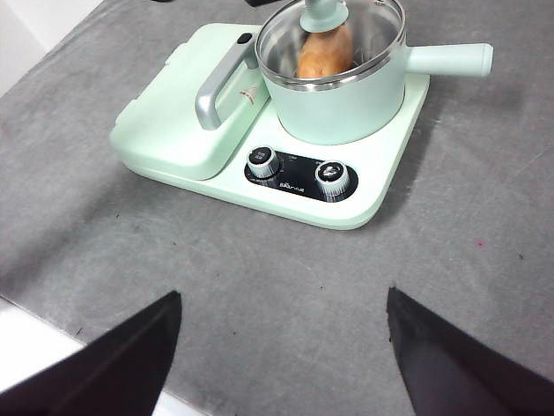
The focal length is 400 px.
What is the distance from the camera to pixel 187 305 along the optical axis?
0.444 m

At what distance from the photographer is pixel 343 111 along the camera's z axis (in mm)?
405

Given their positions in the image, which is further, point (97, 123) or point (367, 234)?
point (97, 123)

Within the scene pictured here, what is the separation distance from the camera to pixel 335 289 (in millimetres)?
409

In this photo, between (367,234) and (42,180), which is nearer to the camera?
(367,234)

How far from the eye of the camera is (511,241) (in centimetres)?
39.0

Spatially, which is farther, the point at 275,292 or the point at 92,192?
the point at 92,192

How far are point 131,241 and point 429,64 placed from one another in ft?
1.335

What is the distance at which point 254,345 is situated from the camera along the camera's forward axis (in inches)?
15.70

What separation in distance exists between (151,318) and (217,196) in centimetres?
38.1

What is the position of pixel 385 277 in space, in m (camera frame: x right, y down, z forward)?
(0.110, 0.070, 0.403)

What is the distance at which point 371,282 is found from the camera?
40.4cm

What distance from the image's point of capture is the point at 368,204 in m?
0.393

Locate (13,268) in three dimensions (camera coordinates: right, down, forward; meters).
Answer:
(-0.357, 0.082, 0.547)

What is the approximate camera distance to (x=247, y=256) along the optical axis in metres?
0.459

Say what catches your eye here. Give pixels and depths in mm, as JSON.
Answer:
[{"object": "orange-brown potato", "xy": [324, 51], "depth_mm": 411}, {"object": "dark grey tabletop", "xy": [259, 261], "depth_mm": 451}, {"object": "steamer", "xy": [347, 108], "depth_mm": 402}]

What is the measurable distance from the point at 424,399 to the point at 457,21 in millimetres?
639

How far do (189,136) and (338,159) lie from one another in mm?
177
